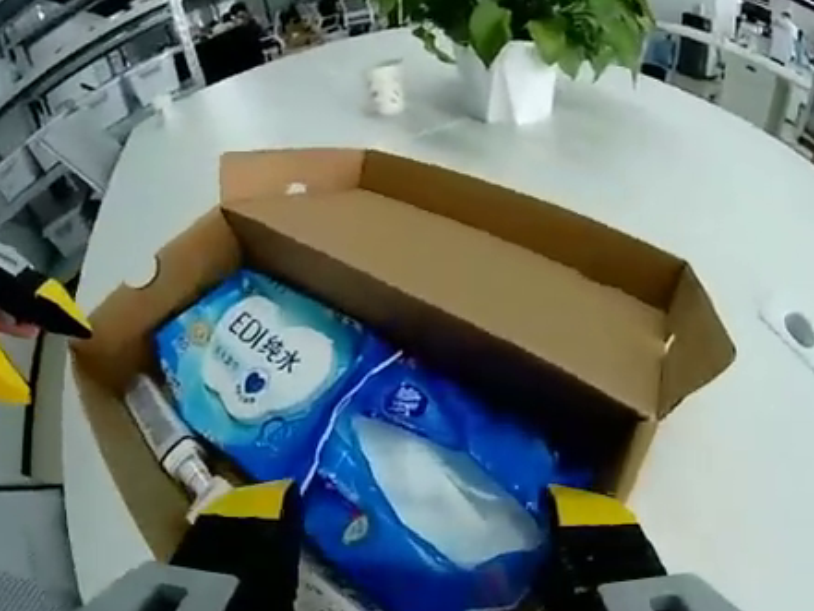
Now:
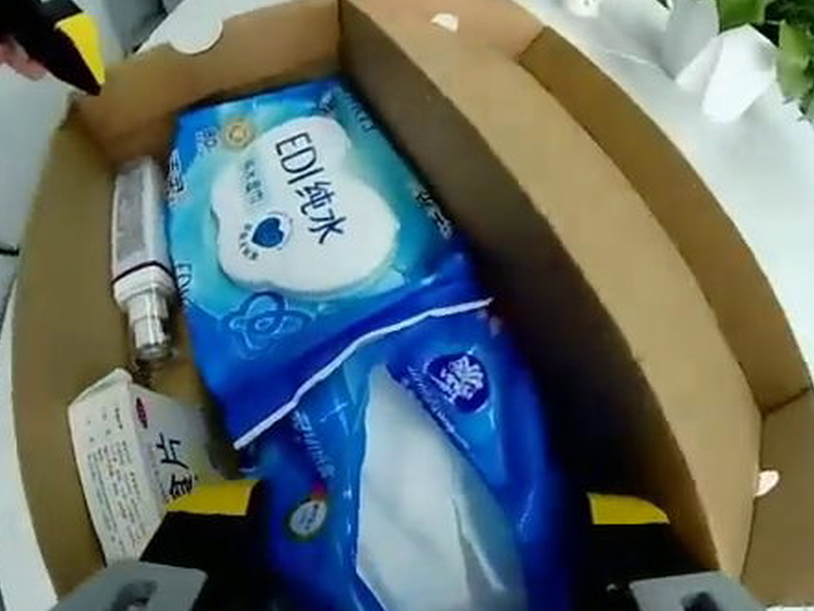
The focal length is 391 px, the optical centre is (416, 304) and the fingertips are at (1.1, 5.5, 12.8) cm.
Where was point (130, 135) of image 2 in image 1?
[122, 363]
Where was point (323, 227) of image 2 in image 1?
[286, 363]
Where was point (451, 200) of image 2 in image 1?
[353, 308]
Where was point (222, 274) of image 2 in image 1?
[235, 422]
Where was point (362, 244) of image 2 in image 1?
[315, 361]
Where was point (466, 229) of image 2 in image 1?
[369, 320]
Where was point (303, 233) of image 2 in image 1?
[276, 373]
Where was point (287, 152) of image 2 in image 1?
[239, 330]
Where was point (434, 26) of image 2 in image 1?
[291, 197]
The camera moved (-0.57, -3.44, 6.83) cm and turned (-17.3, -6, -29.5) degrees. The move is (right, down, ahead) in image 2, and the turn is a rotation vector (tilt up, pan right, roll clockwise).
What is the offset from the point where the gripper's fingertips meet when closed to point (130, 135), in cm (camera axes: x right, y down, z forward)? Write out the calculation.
In image 1: (122, 363)
Lens distortion: noticeable, but triangulation still works here
Corrected for the turn = (122, 363) rotated by (17.3, 6, 29.5) degrees = (205, 108)
Disparity in x = 205 − 130 = 75 px
Pixels from centre = 205 − 416 = -211 px
Depth = (focal length × move right − pixels from centre × move ahead) ÷ disparity = (391 × (-0.57) − (-211) × 6.83) ÷ 75 = (-222.87 − (-1441.13)) ÷ 75 = 1218.26 ÷ 75 = 16.2 cm
Right of the camera ≈ -16.2 cm
Down from the camera ≈ -9.6 cm
Offset = (right, down, depth) − fingertips = (-16.2, -9.6, 16.2) − (1.1, 5.5, 12.8) = (-17.3, -15.1, 3.4) cm
Between the fingers? no
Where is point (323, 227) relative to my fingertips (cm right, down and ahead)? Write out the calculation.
In image 1: (286, 363)
Lens distortion: small
Corrected for the turn = (286, 363) rotated by (17.3, 6, 29.5) degrees = (344, 188)
Disparity in y = 188 − 227 = -39 px
Pixels from centre = 188 − 304 = -116 px
Depth = (focal length × move down − pixels from centre × move ahead) ÷ disparity = (391 × (-3.44) − (-116) × 6.83) ÷ (-39) = (-1345.04 − (-792.28)) ÷ (-39) = -552.76 ÷ (-39) = 14.2 cm
Right of the camera = (x − centre x) × depth ÷ focal length = (323 − 416) × 14.2 ÷ 391 = -3.4 cm
Down from the camera = (y − centre y) × depth ÷ focal length = (227 − 304) × 14.2 ÷ 391 = -2.8 cm
Offset = (right, down, depth) − fingertips = (-3.4, -2.8, 14.2) − (1.1, 5.5, 12.8) = (-4.5, -8.3, 1.4) cm
Between the fingers? no
